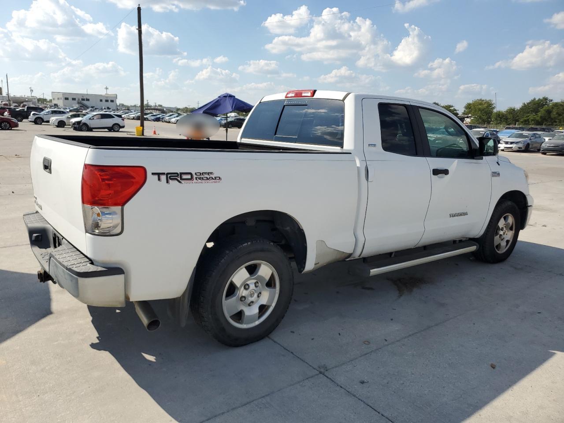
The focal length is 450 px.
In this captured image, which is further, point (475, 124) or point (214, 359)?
point (475, 124)

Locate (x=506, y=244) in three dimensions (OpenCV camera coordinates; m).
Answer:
(3.01, 0.45, 6.11)

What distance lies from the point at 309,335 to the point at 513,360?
5.37 ft

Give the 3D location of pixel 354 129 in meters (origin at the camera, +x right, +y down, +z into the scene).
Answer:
(0.67, -0.75, 4.18)

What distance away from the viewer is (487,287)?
5.23 metres

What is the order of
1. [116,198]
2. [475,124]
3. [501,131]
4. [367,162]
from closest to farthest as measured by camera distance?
[116,198] → [367,162] → [501,131] → [475,124]

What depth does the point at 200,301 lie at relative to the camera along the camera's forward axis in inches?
131

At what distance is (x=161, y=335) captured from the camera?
12.5ft

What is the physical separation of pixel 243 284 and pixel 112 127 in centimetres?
3653

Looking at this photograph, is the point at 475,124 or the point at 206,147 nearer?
the point at 206,147

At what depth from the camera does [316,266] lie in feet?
13.3

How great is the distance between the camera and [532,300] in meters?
4.91

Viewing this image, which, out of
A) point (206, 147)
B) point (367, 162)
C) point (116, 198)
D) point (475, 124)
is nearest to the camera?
point (116, 198)

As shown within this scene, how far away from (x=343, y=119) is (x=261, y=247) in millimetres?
1570

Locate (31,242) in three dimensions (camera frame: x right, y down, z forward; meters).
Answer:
(-2.11, 0.26, 3.84)

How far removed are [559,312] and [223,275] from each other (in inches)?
139

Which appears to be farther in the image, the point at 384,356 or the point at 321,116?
the point at 321,116

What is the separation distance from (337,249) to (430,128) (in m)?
1.86

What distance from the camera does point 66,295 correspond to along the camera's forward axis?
4461mm

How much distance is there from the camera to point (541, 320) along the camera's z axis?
439 centimetres

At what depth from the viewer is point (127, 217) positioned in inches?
111

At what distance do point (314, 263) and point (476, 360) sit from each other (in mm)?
1494

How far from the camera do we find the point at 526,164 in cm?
2220
